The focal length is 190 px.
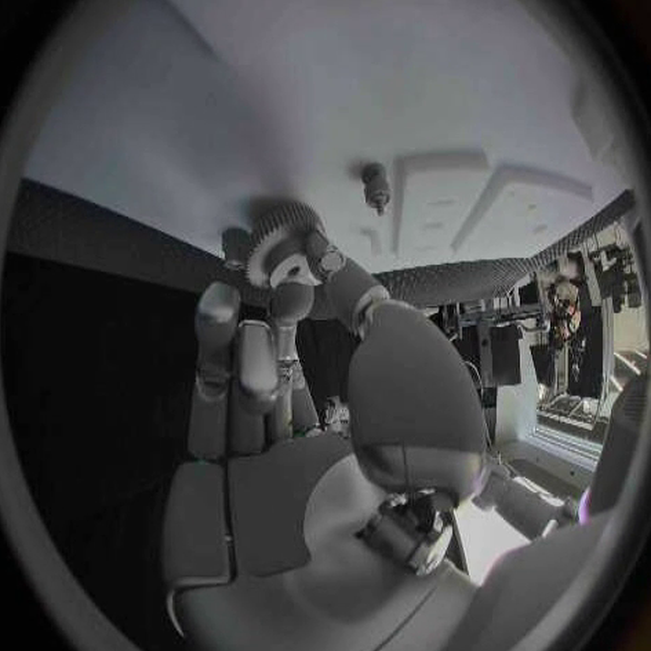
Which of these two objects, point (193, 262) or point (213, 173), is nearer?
point (213, 173)

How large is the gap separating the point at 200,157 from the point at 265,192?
40 millimetres

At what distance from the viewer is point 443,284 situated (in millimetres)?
328

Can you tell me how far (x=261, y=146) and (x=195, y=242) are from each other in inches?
3.77

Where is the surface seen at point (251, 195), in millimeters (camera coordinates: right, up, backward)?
(-43, 61, -93)

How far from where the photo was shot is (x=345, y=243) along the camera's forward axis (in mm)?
162

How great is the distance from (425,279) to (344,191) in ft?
0.81

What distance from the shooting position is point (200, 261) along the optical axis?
0.527 feet

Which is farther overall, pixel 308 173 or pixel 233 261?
pixel 233 261

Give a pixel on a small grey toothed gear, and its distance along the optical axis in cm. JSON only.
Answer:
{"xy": [277, 228], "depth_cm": 10.2}

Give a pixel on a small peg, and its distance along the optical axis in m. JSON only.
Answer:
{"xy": [373, 182], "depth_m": 0.083}

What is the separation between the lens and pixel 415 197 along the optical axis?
9.5 centimetres

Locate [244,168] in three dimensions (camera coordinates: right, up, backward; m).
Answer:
(-0.040, 0.063, -0.075)

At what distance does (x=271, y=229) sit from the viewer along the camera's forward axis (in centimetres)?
10.2

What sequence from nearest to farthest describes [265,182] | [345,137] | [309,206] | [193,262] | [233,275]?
[345,137] → [265,182] → [309,206] → [193,262] → [233,275]

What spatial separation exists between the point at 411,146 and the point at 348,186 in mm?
40

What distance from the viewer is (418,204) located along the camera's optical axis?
0.10 m

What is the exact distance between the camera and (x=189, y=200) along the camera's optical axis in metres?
0.08

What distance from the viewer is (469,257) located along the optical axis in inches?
7.34
